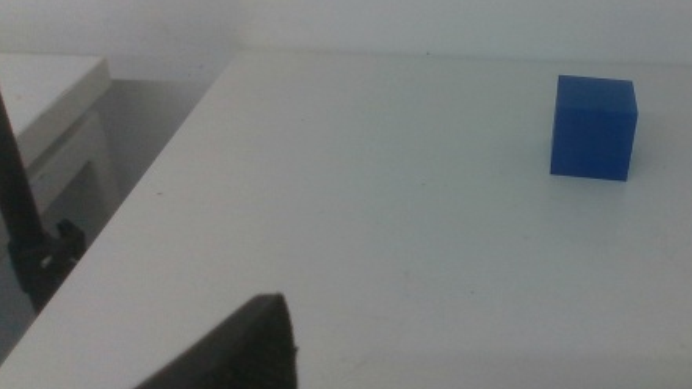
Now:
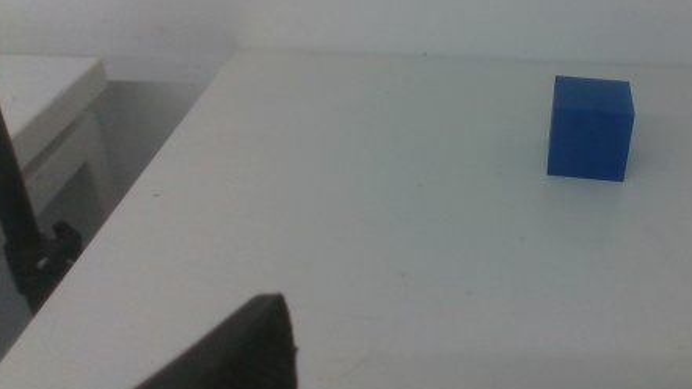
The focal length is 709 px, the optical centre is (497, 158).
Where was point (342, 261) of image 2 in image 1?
[344, 260]
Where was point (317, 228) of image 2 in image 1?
[319, 227]
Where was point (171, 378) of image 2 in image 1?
on the gripper
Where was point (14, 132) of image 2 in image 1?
[19, 130]
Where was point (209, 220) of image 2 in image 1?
[211, 219]
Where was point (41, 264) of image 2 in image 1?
[45, 262]
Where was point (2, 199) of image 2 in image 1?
[5, 198]
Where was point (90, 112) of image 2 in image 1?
[93, 111]
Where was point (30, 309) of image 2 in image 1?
[33, 308]
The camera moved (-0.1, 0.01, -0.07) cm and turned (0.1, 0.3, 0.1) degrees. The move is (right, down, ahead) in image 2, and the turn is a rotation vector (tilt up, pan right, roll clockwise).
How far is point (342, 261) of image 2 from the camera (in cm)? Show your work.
Match in image 1: (344, 260)
Lens distortion: small
Corrected for the turn = (344, 260) rotated by (-0.1, -0.3, -0.1) degrees = (340, 262)
Shift in x = 340 - 342 = -2 px, too small to triangulate
Estimated depth ≈ 39.1 cm
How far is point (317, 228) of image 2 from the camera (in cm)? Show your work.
Match in image 1: (319, 227)
Lens distortion: small
Corrected for the turn = (319, 227) rotated by (-0.1, -0.3, -0.1) degrees = (315, 229)
Shift in x = 315 - 317 = -2 px, too small to triangulate
Estimated depth ≈ 41.6 cm
